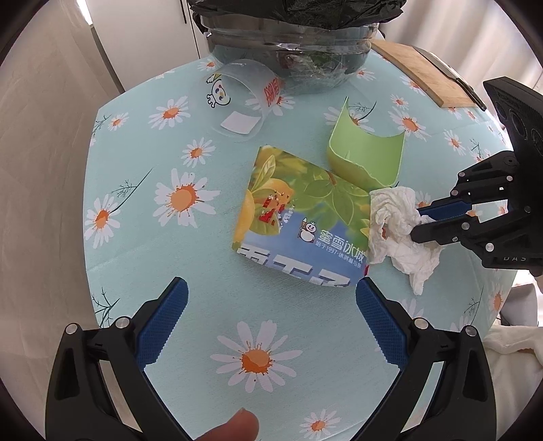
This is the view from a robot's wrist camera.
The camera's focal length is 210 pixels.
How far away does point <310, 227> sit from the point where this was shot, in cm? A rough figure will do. 14 cm
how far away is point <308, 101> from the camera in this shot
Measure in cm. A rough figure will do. 23 cm
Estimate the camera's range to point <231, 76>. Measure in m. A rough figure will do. 0.14 m
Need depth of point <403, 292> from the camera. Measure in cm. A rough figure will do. 15 cm
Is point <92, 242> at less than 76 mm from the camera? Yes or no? no
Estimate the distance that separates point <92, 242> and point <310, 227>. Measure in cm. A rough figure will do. 22 cm
